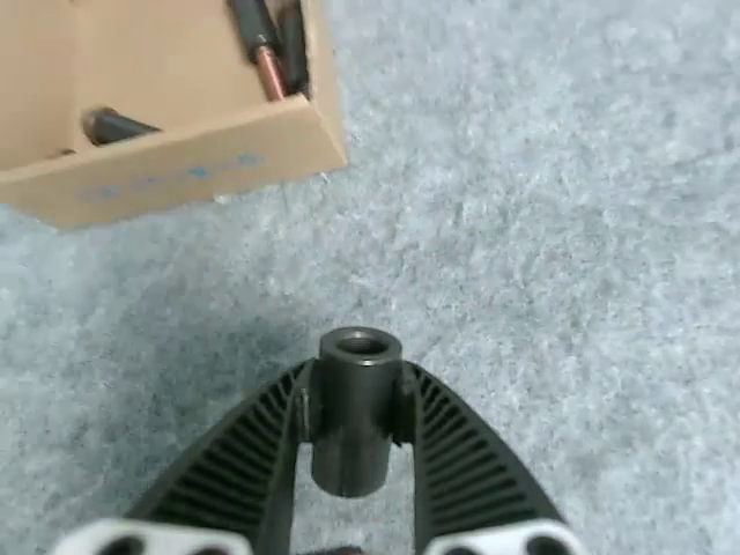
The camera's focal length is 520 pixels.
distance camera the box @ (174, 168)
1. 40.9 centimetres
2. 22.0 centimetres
2
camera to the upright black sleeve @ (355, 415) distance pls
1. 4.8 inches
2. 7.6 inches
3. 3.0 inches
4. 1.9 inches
1
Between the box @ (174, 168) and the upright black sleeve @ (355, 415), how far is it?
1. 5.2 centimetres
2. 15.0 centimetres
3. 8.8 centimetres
2
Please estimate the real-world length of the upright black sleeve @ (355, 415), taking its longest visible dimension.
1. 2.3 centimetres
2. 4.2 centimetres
2
